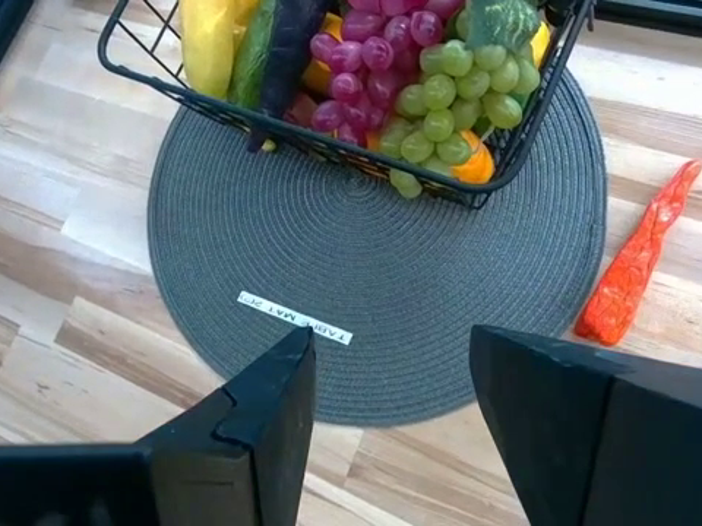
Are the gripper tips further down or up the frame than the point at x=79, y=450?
up
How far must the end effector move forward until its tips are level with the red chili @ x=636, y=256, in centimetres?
~19.9 cm
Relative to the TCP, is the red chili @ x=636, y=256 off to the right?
yes
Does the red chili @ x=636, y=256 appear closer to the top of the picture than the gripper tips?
yes
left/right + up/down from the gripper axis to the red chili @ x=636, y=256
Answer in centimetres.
right 17.8 cm, down 5.0 cm
